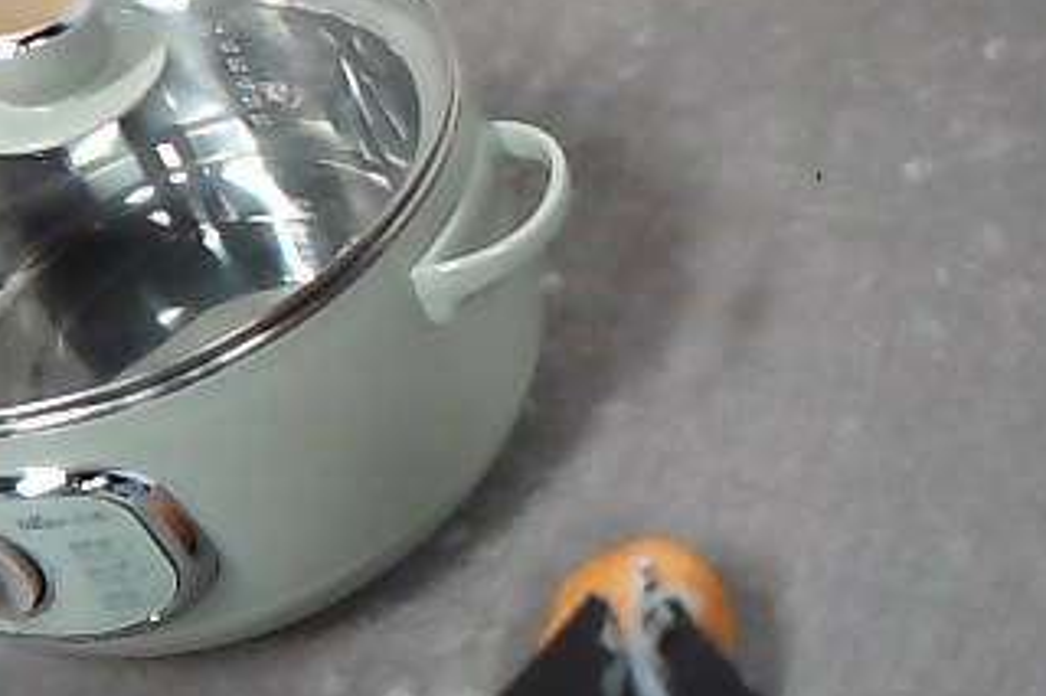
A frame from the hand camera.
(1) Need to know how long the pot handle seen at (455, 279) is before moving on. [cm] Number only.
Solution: 6.7
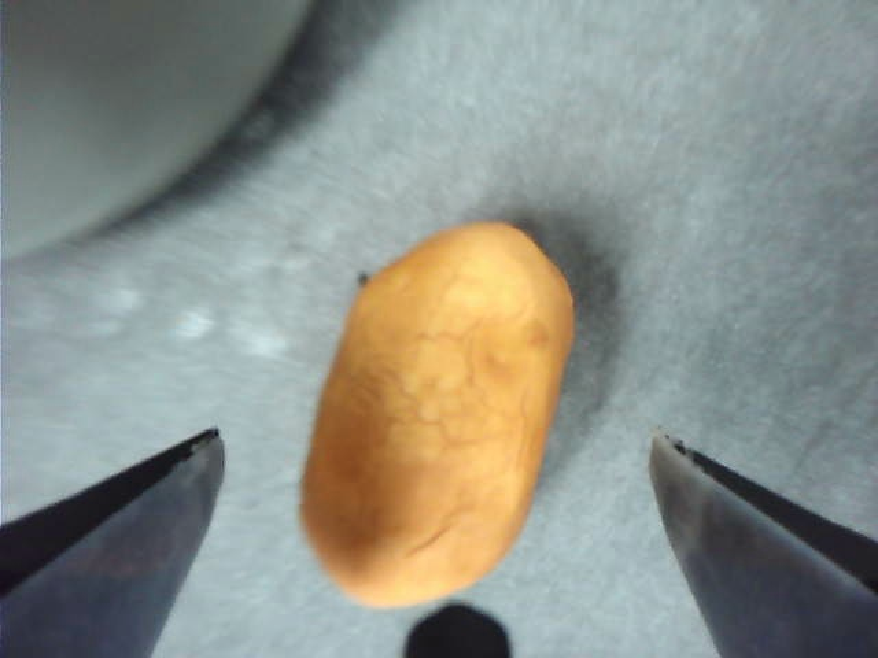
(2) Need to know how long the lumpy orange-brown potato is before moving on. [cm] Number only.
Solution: 8.6
